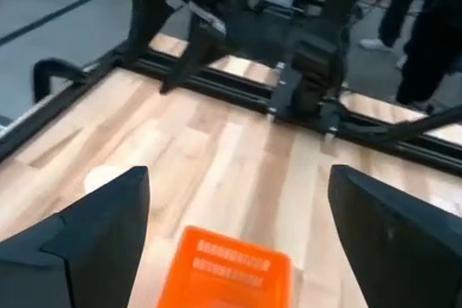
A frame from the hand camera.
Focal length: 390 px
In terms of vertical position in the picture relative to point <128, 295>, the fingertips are further up.
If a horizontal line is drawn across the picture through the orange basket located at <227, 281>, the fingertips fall above it.
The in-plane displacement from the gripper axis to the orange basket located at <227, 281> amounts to 1.0 centimetres to the right and 25.3 centimetres down.
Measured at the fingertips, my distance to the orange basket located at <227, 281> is 34.4 centimetres.
